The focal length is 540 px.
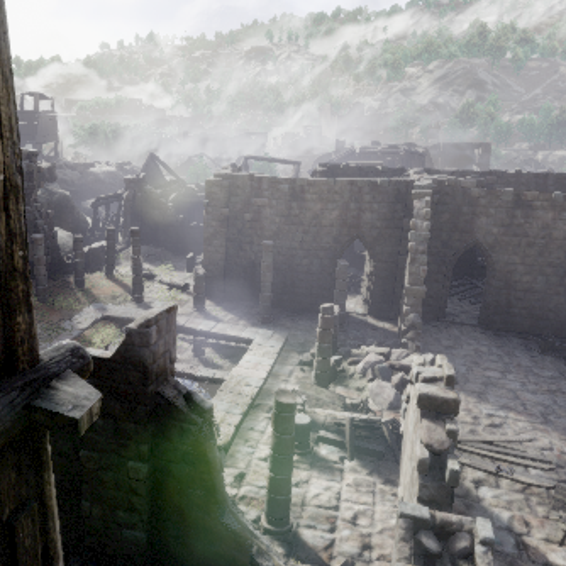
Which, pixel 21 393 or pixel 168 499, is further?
pixel 168 499

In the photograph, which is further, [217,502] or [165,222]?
[165,222]

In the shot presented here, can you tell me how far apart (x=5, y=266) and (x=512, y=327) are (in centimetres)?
2789

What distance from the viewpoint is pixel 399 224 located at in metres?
27.4

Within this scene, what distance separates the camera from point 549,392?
22.0 meters

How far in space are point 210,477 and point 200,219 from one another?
1481 inches

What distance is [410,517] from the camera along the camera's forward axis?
388 inches

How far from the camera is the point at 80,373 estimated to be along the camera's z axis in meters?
3.34

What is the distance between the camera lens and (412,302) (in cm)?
2290

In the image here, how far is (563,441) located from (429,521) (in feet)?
34.7

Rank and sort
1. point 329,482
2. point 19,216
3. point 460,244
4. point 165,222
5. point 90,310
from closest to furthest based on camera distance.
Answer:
point 19,216 < point 329,482 < point 90,310 < point 460,244 < point 165,222

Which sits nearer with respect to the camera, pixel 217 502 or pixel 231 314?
pixel 217 502

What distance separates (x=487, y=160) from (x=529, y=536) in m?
73.7

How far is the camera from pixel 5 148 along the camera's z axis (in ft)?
8.43

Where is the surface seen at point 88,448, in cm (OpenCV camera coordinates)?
(-360, 302, 971)

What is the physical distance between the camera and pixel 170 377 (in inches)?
399

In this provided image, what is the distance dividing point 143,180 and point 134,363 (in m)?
33.1

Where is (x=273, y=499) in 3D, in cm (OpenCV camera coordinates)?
(-33, 486, 1282)

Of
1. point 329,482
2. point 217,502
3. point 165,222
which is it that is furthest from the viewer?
point 165,222

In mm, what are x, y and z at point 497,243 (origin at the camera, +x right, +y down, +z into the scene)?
(9492, -1957, 26849)

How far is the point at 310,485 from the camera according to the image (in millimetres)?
15002

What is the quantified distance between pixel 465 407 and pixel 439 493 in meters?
9.78

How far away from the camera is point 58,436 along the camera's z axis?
10201 millimetres
